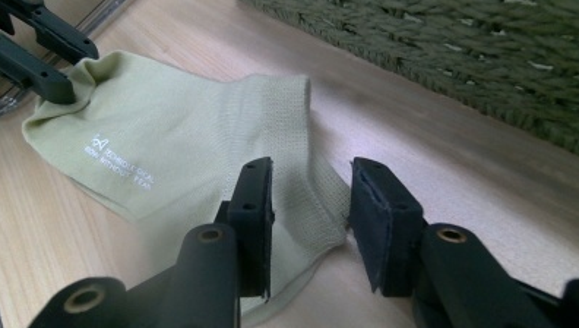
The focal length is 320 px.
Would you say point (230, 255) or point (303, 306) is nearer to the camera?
point (230, 255)

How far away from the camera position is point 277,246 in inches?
4.57

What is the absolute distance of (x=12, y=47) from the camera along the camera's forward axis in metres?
0.158

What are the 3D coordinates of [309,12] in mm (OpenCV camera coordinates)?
(9, -69, 144)

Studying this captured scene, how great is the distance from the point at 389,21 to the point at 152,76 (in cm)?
12.9

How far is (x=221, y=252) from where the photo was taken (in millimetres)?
62

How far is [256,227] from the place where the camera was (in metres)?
0.071

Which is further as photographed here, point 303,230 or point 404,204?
point 303,230

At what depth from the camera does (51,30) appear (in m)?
0.177

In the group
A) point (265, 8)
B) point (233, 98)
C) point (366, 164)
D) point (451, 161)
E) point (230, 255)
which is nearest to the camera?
point (230, 255)

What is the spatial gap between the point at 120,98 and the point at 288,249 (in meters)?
0.132

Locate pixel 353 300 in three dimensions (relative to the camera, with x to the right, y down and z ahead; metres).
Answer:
(0.021, 0.045, 0.104)

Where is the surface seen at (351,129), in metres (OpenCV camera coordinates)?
(0.025, -0.014, 0.130)

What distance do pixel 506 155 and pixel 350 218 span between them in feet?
0.198

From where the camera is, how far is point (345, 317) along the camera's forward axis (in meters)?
0.103

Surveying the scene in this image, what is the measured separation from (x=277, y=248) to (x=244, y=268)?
4.5 centimetres

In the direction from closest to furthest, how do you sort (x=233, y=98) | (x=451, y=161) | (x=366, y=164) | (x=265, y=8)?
(x=366, y=164) < (x=451, y=161) < (x=233, y=98) < (x=265, y=8)

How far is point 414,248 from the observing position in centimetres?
7.0

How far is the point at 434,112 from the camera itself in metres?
0.122

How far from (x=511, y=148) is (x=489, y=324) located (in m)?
0.081

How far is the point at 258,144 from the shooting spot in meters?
0.118

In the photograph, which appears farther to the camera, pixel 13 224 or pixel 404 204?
pixel 13 224

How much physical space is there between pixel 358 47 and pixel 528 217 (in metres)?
0.089
